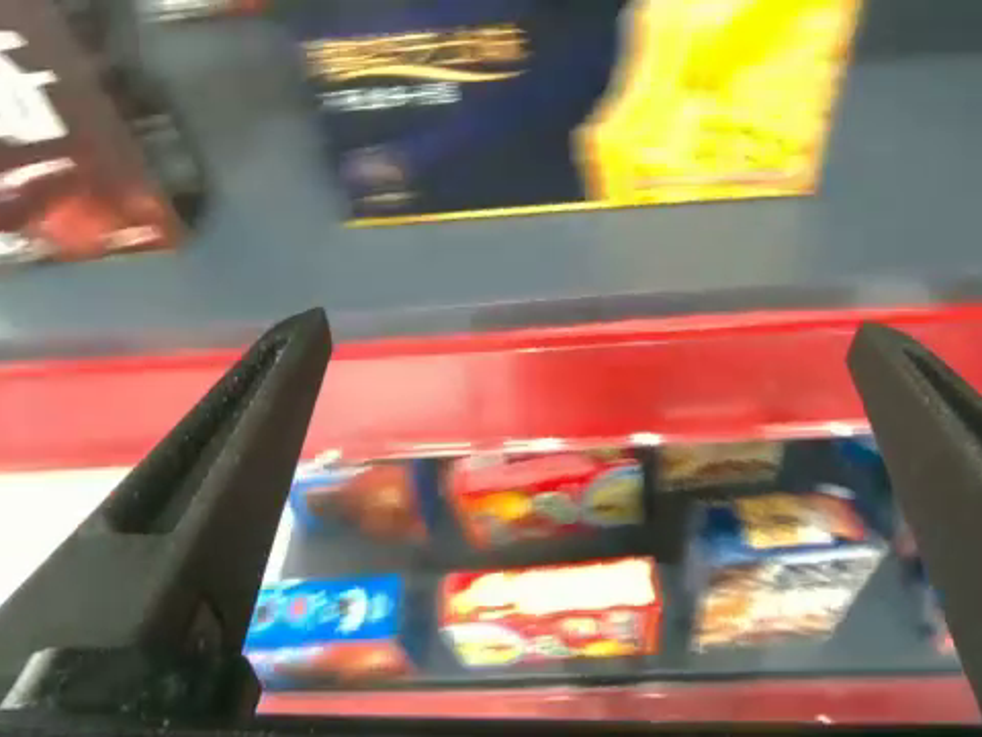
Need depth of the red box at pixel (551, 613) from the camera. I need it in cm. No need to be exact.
45cm from the camera.
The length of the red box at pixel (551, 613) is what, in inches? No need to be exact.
Roughly 6in.
